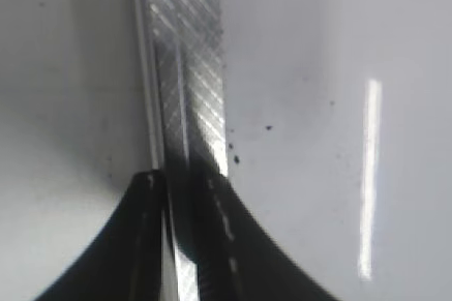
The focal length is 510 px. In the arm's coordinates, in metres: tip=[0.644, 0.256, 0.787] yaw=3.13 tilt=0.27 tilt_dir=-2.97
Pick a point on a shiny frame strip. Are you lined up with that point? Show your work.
Shiny frame strip: at (182, 0)
Where the gripper would land: (173, 227)
Offset right in the picture: about 0.000 m
Offset up in the picture: about 0.055 m
Picture right, in the arm's axes = (cos(yaw), sin(yaw)) = (cos(3.13), sin(3.13)) = (-1.000, 0.012)
Picture up, in the arm's axes = (-sin(yaw), cos(yaw)) = (-0.012, -1.000)
Move = offset right * picture right + offset up * picture up = 0.000 * (-1.000, 0.012) + 0.055 * (-0.012, -1.000) = (-0.001, -0.055) m
Goal = tip + move = (0.644, 0.256) + (-0.001, -0.055) = (0.643, 0.201) m
Length of the move = sqrt((-0.001)^2 + (-0.055)^2) = 0.055 m
Lined up (within 0.02 m)? 0.055 >= 0.02, so no
